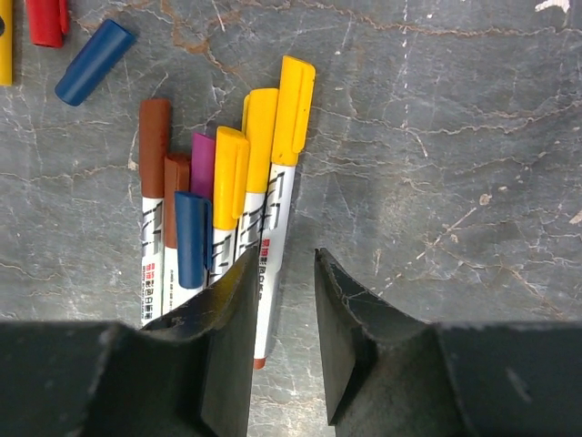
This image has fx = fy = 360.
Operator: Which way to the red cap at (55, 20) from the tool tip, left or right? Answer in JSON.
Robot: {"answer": "left"}
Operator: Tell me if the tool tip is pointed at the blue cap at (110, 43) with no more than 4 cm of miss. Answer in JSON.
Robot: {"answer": false}
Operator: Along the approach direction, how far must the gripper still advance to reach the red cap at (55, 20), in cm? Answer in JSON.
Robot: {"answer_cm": 7.4}
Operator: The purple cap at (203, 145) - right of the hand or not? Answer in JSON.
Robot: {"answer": false}
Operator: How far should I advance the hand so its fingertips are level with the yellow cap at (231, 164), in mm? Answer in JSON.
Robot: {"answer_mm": 26}
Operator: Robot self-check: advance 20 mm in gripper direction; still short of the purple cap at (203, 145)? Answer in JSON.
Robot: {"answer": true}
